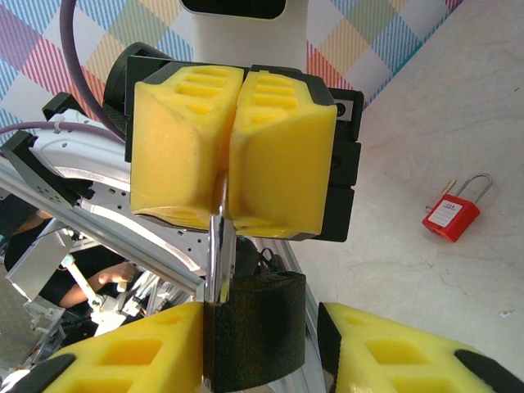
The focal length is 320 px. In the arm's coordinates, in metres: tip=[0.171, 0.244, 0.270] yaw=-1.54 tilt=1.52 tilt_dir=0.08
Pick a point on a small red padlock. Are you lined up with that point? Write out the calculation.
Small red padlock: at (453, 213)
Spot straight below the gripper: below the image
Offset right in the image: about 0.061 m
Offset up in the image: about 0.235 m
Image right, in the arm's axes = (cos(yaw), sin(yaw)) = (cos(-1.54), sin(-1.54)) = (0.031, -1.000)
Image up, in the arm's axes = (-sin(yaw), cos(yaw)) = (1.000, 0.031)
Move = offset right * image right + offset up * image up = 0.061 * (0.031, -1.000) + 0.235 * (1.000, 0.031) = (0.237, -0.054) m
New position = tip + move = (0.171, 0.244) + (0.237, -0.054) = (0.408, 0.190) m
Distance to move = sqrt(0.237^2 + (-0.054)^2) = 0.243 m
Lined up (within 0.02 m)? 0.243 >= 0.02, so no
